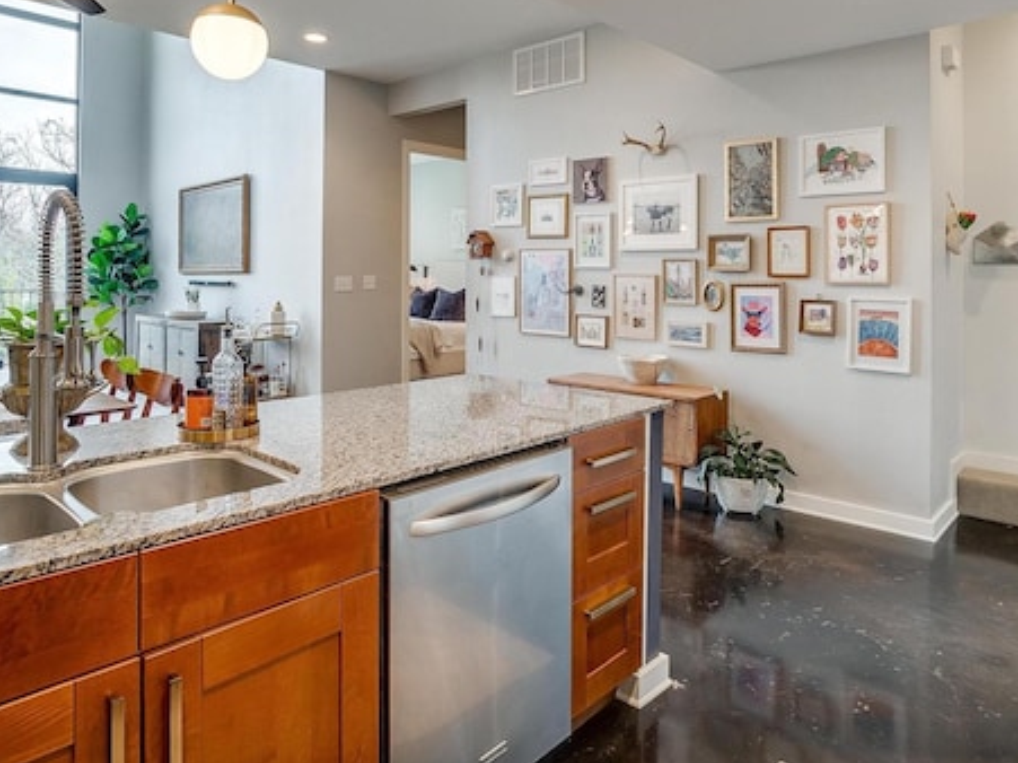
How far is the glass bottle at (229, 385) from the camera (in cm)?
168.5
